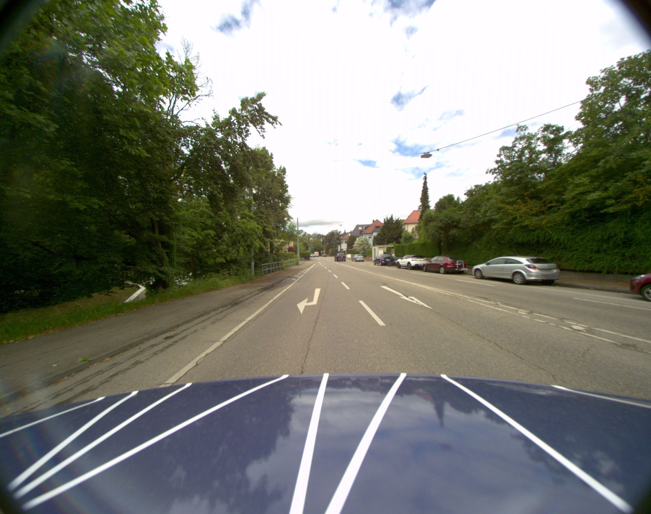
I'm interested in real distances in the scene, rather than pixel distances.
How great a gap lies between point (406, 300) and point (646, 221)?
10476mm

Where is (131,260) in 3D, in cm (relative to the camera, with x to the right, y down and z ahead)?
(-727, 2, 852)

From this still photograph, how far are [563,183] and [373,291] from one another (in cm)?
1176

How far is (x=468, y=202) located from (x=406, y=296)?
588 inches

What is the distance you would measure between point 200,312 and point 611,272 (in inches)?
703

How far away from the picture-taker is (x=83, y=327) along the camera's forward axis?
18.0 feet

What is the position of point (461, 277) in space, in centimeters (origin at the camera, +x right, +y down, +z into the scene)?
(900, 121, 1531)

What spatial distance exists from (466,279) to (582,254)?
16.9 feet

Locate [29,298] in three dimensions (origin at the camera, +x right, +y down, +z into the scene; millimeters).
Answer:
(-20252, 2614, 15590)

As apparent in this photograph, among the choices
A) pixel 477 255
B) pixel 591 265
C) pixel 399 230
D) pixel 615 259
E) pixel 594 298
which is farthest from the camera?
pixel 399 230

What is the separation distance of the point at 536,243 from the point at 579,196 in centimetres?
334

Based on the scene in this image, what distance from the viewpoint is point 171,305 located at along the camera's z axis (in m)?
8.19

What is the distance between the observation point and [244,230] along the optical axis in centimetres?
1442

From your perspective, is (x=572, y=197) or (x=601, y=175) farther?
(x=572, y=197)

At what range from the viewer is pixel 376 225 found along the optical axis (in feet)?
240

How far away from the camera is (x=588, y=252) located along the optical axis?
11.1m

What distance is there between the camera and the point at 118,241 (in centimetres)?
759

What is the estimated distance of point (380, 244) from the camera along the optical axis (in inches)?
2065

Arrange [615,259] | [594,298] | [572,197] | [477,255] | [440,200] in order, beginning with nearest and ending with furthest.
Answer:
[594,298] → [615,259] → [572,197] → [477,255] → [440,200]

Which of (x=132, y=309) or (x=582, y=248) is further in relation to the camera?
(x=582, y=248)

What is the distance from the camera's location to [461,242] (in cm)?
2052

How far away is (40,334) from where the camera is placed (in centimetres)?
484

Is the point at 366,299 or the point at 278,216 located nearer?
the point at 366,299
